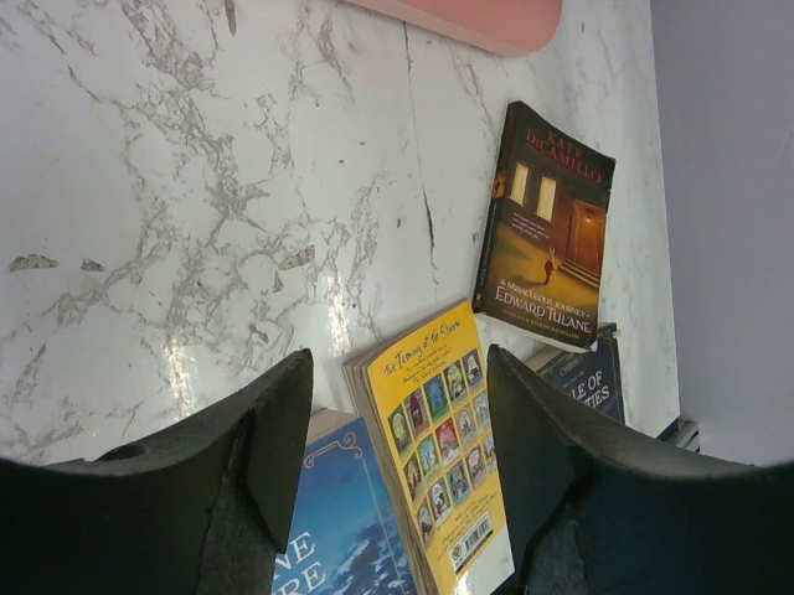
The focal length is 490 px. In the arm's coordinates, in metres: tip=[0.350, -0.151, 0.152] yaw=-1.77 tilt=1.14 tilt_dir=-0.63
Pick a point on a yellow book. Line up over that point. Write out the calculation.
Yellow book: at (419, 391)
Going straight down, the gripper lands at: (220, 354)
Gap right in the picture ≈ 0.141 m
Gap up in the picture ≈ -0.029 m
Picture right, in the arm's axes = (cos(yaw), sin(yaw)) = (cos(-1.77), sin(-1.77)) = (-0.198, -0.980)
Picture up, in the arm's axes = (-sin(yaw), cos(yaw)) = (0.980, -0.198)
Move = gap right × picture right + gap up × picture up = 0.141 × (-0.198, -0.980) + (-0.029) × (0.980, -0.198) = (-0.056, -0.132) m
Target = tip + move = (0.350, -0.151) + (-0.056, -0.132) = (0.294, -0.283) m
Distance to move = √((-0.056)² + (-0.132)²) = 0.143 m
Lined up to begin with (within 0.02 m)? 0.143 ≥ 0.02, so no
